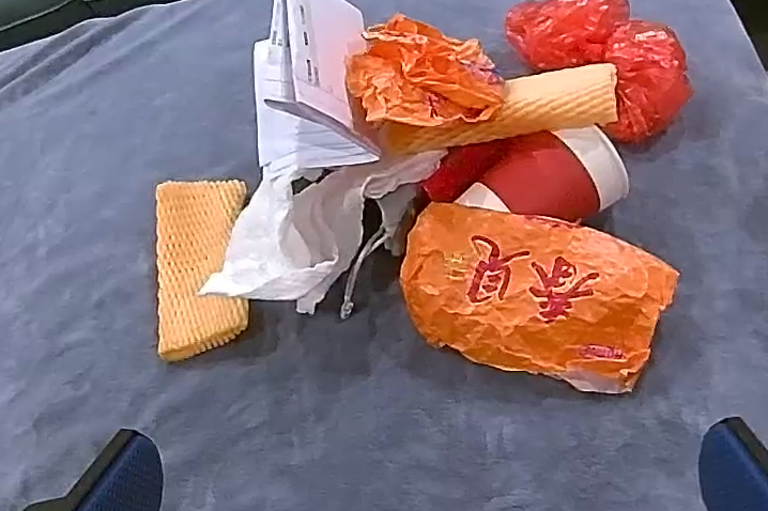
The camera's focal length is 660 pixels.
Is the red paper cup at (x=568, y=175) or the orange plastic bag at (x=543, y=296) longer in real life?

orange plastic bag

In the image, going from the blue cloth at (x=359, y=484) to the red paper cup at (x=568, y=175), is the direction up or down?

up

Where is the orange plastic bag at (x=543, y=296) relative to the blue cloth at (x=359, y=484) in the image, left or right?

right

The orange plastic bag at (x=543, y=296) remains still. In the picture, must the blue cloth at (x=359, y=484) travel down or up to get to it?

up

If the robot picked up the blue cloth at (x=359, y=484), which horizontal direction would it need to carry it to reach the red paper cup at (x=568, y=175)?

right

